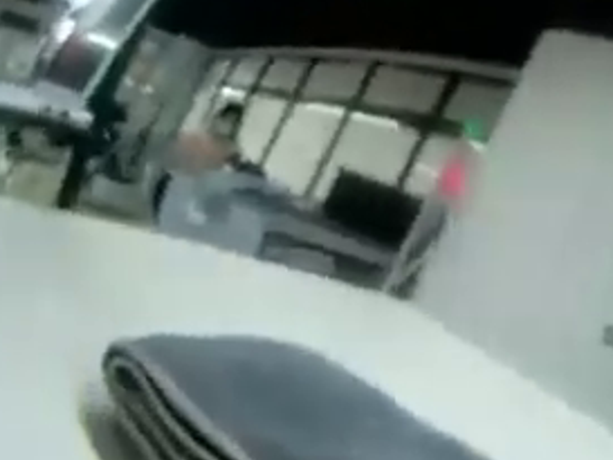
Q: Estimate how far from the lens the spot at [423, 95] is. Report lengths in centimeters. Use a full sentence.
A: The z-distance from the camera to the spot at [423, 95] is 415.2 cm.
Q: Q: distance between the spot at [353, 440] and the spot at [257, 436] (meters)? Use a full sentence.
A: distance from the spot at [353, 440] to the spot at [257, 436] is roughly 0.050 m
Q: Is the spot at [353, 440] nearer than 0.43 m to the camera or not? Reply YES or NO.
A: YES.
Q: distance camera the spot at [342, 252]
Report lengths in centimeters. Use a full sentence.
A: The distance between the lens and the spot at [342, 252] is 264.6 cm.
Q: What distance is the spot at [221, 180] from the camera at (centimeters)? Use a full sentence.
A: Looking through the camera, the spot at [221, 180] is about 251.0 cm away.
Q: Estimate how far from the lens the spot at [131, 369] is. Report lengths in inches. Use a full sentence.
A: Measured from the camera, the spot at [131, 369] is 7.9 in away.
